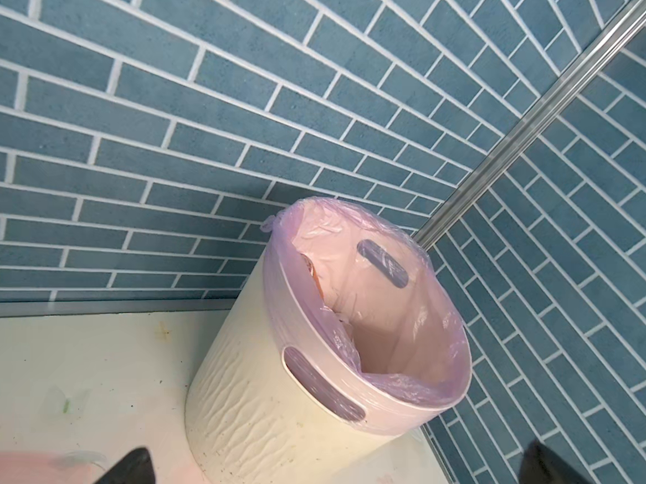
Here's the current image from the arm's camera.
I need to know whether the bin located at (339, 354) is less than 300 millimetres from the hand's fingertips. Yep.
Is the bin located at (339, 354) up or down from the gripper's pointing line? Down.
